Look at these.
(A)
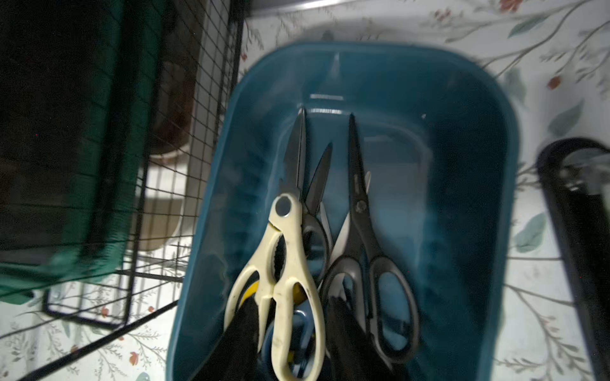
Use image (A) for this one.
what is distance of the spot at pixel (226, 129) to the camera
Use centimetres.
13.9 cm
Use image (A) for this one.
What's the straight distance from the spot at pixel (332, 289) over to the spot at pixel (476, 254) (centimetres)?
9.0 cm
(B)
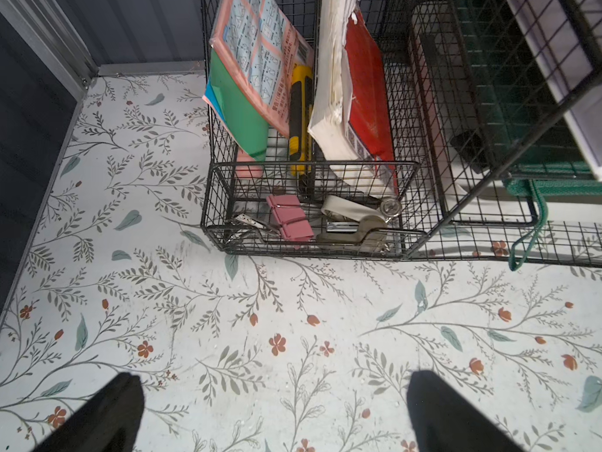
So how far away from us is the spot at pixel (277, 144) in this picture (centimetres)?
35.2 cm
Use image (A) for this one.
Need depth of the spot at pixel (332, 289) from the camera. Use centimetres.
15.8 cm
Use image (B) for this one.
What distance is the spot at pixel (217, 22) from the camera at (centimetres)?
24.8 cm
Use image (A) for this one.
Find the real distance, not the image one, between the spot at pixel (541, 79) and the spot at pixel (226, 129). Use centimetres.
22.9 cm
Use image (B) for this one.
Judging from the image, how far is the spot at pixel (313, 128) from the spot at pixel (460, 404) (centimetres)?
18.1 cm
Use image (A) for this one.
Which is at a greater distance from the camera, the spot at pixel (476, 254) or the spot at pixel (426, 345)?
the spot at pixel (426, 345)
